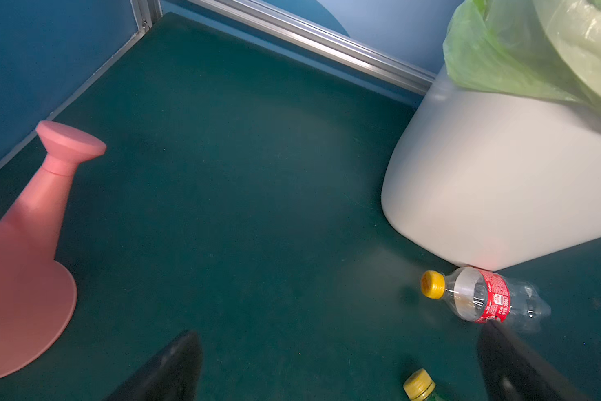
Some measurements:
**How far would the fingers have to move in a straight line to touch the red-label bottle at (485, 299)? I need it in cm. Tell me briefly.**
About 29.6 centimeters straight-line.

**What is the separation between the fingertips and the pink watering can at (12, 271)? I need it in cm. Tell me briefly.**
Something like 23.6 centimeters.

**The white bin at (500, 187): still ahead of the fingertips after they advance 6.7 centimeters in the direction they face? Write 1 for yes and 0 for no.**
1

**Looking at the image, is the white bin at (500, 187) situated on the gripper's left or right? Tell me briefly.**
Right.

